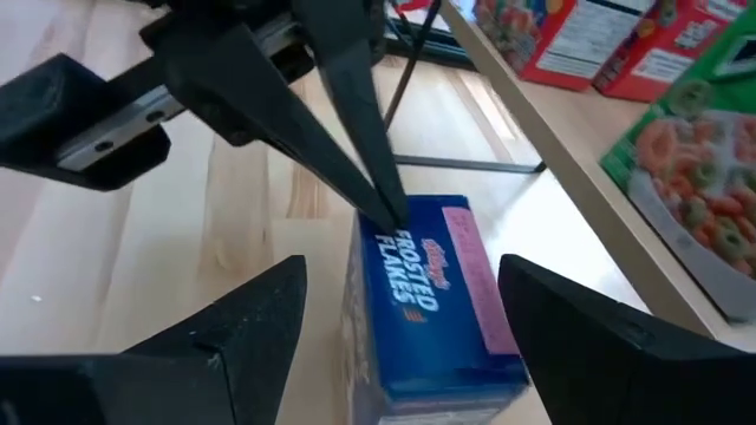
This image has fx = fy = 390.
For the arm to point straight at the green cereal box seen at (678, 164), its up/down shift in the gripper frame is 26 mm up.
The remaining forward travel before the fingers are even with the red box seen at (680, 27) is 107 mm.
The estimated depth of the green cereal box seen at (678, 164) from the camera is 125 mm.
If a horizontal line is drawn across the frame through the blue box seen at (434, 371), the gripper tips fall above it.
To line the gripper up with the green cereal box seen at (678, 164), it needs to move 89 mm right.
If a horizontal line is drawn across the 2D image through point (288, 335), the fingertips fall above it.
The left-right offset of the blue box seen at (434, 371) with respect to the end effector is 5 mm right.
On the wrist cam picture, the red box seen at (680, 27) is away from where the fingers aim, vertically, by 74 mm up.
